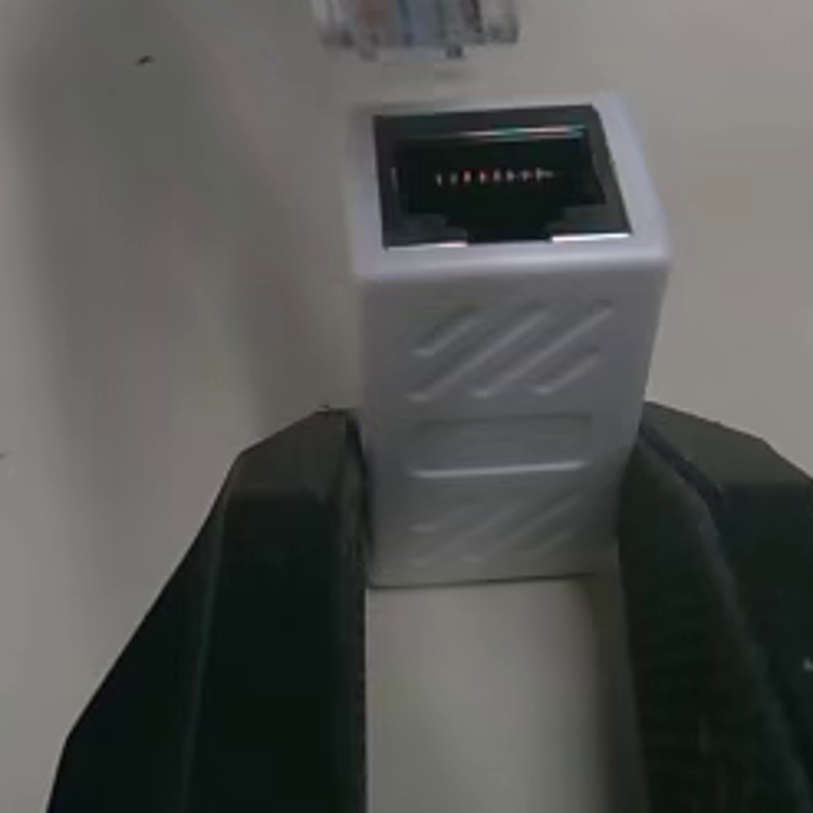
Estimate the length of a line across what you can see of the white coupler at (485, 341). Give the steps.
True size ~ 2.0 cm
Edges: (364, 346), (656, 335)
Size in the image = sqrt((656 - 364)**2 + (346 - 335)**2) = 292 px
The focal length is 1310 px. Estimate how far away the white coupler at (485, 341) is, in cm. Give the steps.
Depth = focal length * true size / size in the image = 1310 * 2.0 / 292 = 9.0 cm
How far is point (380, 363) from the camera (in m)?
0.088
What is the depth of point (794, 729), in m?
0.062
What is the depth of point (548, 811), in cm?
9.2
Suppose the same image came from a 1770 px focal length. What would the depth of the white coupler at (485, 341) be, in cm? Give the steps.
Depth = focal length * true size / size in the image = 1770 * 2.0 / 292 = 12.1 cm
